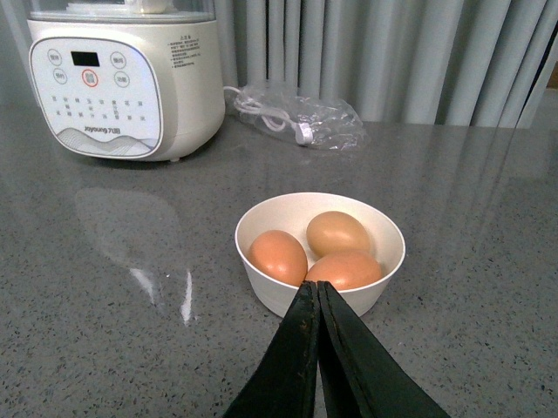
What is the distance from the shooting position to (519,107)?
2.053 ft

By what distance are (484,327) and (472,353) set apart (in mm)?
28

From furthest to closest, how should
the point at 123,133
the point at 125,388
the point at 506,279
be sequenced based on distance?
the point at 123,133 → the point at 506,279 → the point at 125,388

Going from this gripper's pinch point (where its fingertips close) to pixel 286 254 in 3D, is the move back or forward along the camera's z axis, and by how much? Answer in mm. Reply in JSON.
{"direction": "forward", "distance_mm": 137}

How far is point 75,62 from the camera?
1.215 ft

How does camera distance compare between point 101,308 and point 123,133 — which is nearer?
point 101,308

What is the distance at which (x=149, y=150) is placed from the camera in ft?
1.358

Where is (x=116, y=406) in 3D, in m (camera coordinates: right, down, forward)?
(-0.089, 0.106, 0.188)

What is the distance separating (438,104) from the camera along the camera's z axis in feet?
2.114

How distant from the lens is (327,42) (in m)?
0.588

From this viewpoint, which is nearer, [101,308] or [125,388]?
[125,388]

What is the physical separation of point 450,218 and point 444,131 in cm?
31.1

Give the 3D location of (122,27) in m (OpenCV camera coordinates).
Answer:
(-0.161, -0.191, 0.353)

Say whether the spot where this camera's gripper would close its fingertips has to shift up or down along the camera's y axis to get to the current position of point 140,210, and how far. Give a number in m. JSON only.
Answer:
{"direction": "up", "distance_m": 0.026}

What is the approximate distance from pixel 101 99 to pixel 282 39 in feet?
1.106

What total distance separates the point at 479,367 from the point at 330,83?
528mm

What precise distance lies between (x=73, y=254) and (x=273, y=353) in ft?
0.954

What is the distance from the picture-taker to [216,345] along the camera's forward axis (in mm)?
223

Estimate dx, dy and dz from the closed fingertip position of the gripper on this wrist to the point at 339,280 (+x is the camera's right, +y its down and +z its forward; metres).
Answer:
(0.030, 0.020, 0.118)

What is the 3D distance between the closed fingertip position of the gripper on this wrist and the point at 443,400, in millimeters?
151

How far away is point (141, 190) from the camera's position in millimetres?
401

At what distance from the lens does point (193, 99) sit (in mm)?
423

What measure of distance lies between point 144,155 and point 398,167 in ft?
1.083

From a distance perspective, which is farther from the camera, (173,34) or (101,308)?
(173,34)

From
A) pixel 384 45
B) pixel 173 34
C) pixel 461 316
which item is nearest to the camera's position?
pixel 461 316

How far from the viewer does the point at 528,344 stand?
0.748 ft

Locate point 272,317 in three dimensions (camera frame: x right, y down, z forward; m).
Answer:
(-0.005, 0.073, 0.244)
